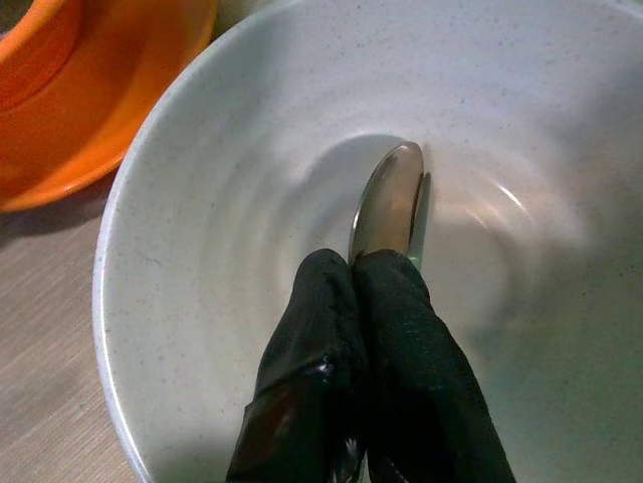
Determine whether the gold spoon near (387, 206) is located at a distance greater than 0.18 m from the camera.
no

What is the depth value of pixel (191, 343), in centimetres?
11.7 cm

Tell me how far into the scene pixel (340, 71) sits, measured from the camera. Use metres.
0.124 m

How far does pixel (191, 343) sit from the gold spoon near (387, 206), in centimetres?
7.1 cm

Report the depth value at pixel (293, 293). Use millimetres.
87 mm

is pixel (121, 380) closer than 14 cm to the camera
yes

